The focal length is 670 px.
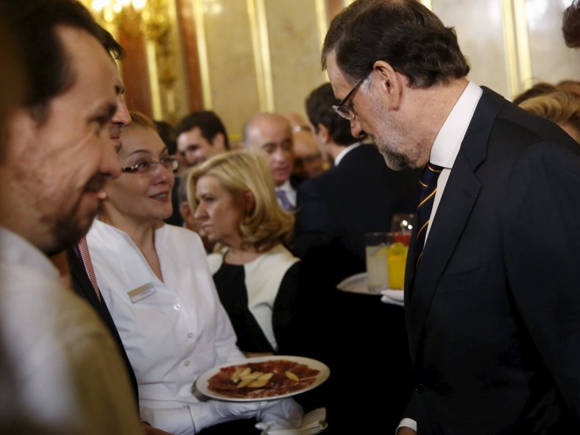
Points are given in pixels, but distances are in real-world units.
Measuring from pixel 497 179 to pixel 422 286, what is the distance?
30 centimetres

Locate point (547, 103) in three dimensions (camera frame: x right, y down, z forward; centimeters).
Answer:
(96, -42, 246)

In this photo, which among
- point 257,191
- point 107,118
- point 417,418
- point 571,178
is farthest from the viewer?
point 257,191

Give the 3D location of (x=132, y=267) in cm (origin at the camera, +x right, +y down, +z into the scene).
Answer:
(-51, 16, 220)

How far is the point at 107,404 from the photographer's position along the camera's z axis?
2.33 ft

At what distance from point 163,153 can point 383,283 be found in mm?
1095

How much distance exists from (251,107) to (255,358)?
631 centimetres

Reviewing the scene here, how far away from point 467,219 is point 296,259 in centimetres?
165

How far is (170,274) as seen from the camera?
231 centimetres

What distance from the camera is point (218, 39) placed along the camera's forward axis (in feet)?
27.6

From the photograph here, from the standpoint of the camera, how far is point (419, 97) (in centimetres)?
170

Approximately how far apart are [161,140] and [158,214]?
281 millimetres

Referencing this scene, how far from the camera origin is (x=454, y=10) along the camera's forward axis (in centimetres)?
699

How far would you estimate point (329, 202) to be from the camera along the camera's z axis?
11.8 feet

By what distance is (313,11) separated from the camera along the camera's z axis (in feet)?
25.9

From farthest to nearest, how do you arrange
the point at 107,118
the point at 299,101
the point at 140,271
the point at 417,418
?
the point at 299,101, the point at 140,271, the point at 417,418, the point at 107,118

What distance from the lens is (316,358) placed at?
8.95 ft

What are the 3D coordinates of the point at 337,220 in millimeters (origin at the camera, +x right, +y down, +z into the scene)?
(255, 16, 3584)

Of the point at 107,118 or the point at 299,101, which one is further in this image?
the point at 299,101

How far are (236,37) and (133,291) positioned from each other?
6673 mm

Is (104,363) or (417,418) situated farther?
(417,418)

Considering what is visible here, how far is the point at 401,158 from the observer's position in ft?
5.89
